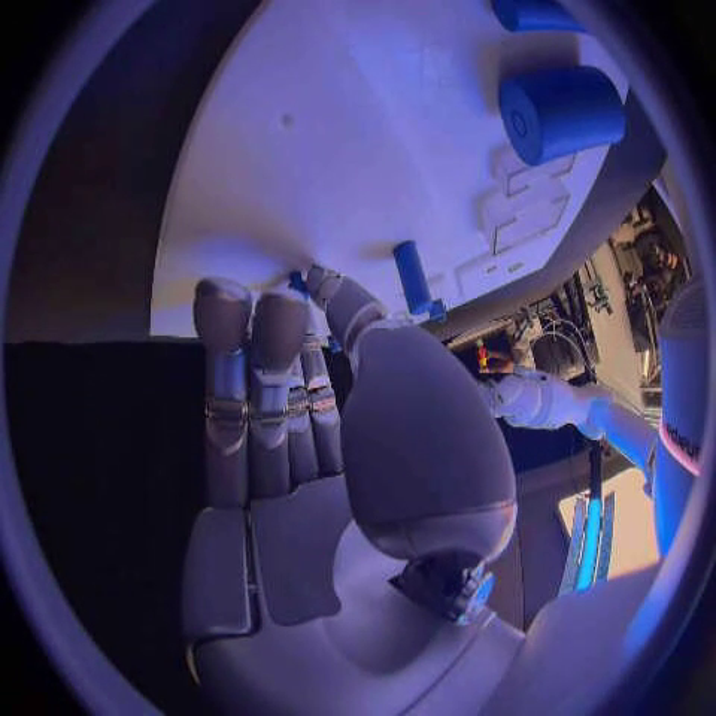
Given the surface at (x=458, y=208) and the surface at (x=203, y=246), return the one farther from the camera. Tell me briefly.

The surface at (x=458, y=208), I'd say.

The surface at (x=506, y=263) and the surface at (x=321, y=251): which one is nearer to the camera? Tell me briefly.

Going with the surface at (x=321, y=251).

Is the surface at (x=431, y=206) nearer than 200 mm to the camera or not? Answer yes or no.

yes

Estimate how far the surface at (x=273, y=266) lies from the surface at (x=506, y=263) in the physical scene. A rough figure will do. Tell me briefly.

Straight line: 252 mm.

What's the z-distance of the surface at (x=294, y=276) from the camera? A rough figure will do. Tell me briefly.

That's 123 mm.

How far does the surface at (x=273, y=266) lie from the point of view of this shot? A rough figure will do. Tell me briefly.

114 mm or so.

